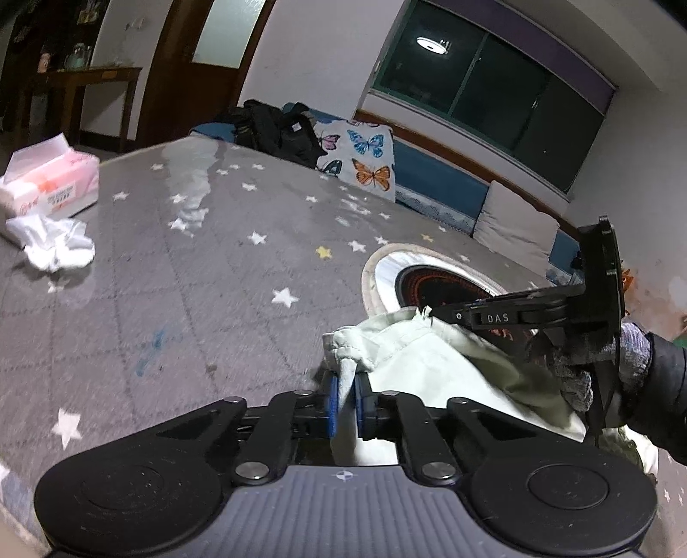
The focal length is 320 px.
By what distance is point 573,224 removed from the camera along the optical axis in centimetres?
226.6

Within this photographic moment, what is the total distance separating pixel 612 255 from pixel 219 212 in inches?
15.59

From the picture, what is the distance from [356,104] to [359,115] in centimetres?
28.0

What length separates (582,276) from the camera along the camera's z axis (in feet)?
5.881

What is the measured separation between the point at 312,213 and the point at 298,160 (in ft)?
3.477

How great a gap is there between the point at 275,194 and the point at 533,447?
458 mm

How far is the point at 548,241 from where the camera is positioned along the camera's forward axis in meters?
1.782

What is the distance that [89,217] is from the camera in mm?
247

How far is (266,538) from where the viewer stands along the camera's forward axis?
4.0cm

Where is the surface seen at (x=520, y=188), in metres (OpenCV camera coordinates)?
(1.510, -0.972, 2.345)

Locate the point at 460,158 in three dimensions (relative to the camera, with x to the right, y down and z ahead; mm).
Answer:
(835, -1041, 2072)

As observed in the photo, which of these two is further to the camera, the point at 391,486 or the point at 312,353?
the point at 312,353

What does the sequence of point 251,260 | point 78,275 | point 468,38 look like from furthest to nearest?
point 468,38 > point 251,260 > point 78,275

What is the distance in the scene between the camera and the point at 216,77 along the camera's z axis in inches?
70.35

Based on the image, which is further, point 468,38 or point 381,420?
point 468,38

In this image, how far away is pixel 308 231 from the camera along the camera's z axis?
38.7cm

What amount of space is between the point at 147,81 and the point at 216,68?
56.5cm

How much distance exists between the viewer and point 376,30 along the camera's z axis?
1.447m

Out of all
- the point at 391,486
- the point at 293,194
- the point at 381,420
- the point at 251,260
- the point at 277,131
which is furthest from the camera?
the point at 277,131

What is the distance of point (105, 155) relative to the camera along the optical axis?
1.864m

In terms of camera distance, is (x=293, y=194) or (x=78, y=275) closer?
(x=78, y=275)

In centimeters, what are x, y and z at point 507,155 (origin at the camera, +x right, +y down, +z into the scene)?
(138.2, -124.1, 227.6)

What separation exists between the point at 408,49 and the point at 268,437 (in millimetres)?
2917
